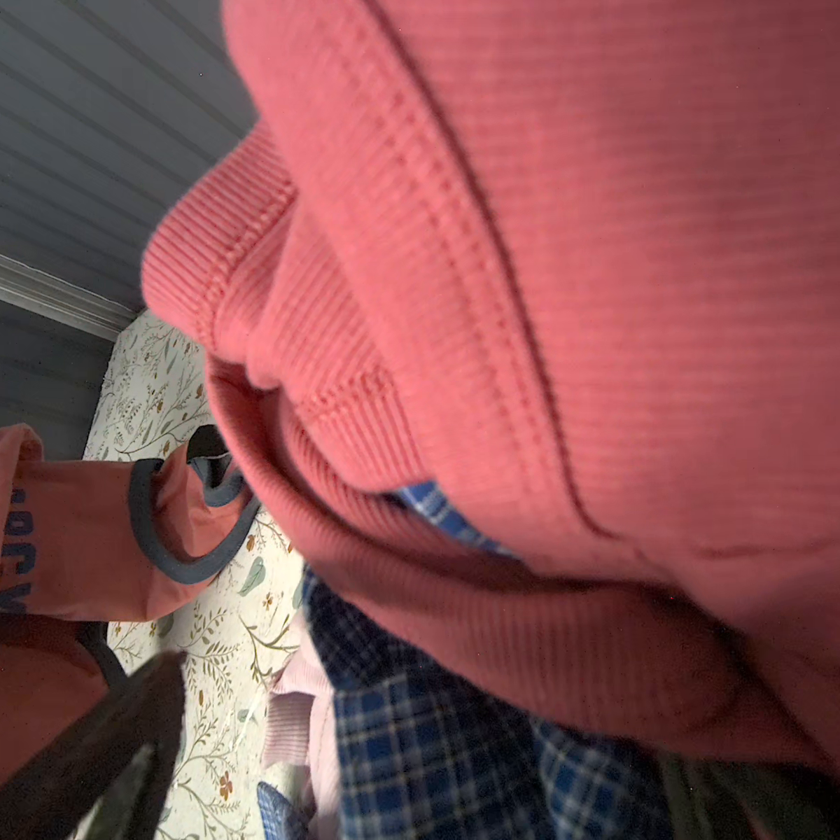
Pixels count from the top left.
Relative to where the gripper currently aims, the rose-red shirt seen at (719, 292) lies 3 centimetres to the right and 8 centimetres up.
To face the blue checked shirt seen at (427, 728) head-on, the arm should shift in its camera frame down.
